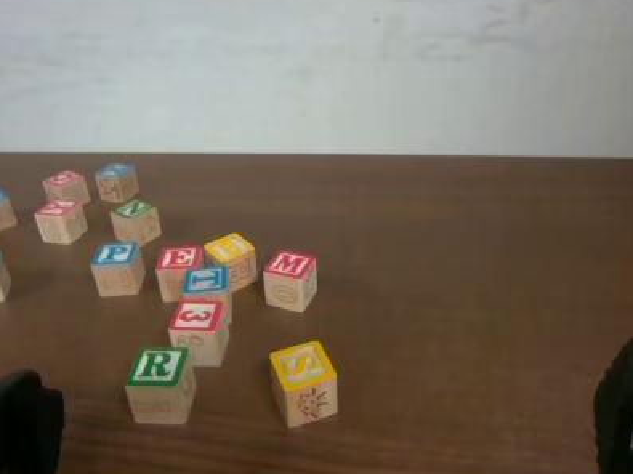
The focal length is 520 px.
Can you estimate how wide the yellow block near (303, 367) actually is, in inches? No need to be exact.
Roughly 1 inch.
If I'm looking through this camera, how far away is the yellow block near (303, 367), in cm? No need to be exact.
Approximately 29 centimetres.
